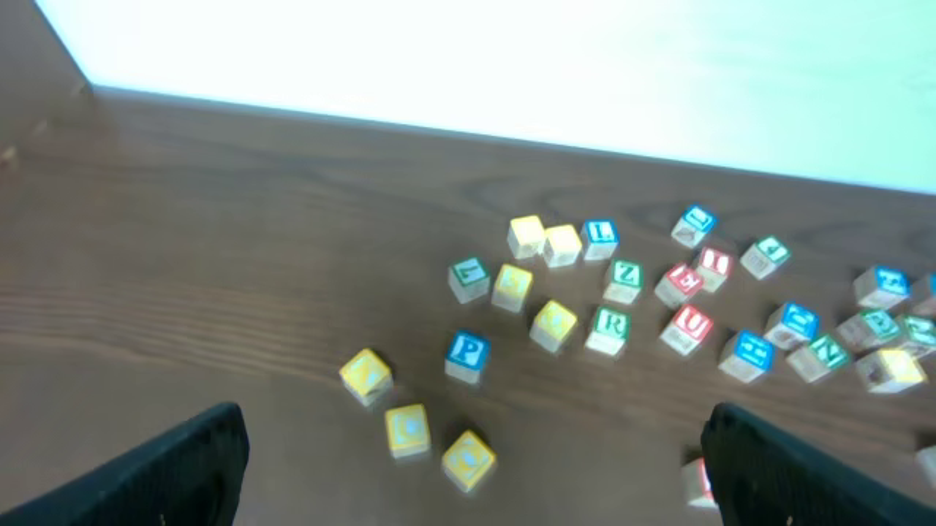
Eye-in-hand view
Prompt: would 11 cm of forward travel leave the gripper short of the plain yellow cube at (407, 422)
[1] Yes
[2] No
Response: 1

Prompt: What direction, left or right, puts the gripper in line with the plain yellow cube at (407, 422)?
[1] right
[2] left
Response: 2

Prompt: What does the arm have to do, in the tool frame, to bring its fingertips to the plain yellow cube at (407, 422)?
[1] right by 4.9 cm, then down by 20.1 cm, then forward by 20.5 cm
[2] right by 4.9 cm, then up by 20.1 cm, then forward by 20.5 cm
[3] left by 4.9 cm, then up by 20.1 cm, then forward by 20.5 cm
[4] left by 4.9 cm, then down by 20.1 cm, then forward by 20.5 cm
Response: 4

